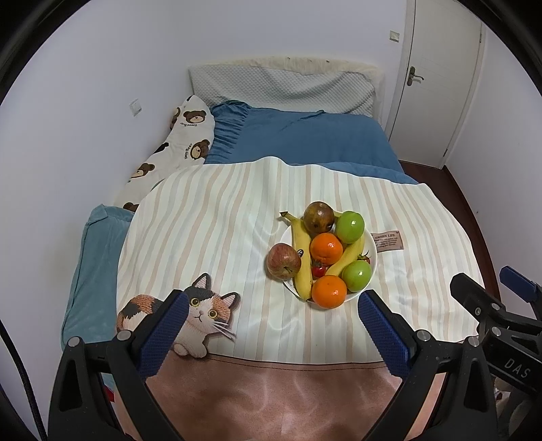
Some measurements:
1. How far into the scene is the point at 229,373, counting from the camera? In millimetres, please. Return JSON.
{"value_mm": 281}
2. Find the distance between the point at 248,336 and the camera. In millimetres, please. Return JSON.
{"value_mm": 318}
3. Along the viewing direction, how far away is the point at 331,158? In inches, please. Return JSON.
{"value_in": 41.1}
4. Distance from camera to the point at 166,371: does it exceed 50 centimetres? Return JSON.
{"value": false}
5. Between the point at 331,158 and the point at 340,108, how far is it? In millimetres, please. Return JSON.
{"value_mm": 680}
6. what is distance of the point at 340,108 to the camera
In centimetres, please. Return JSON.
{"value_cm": 136.2}
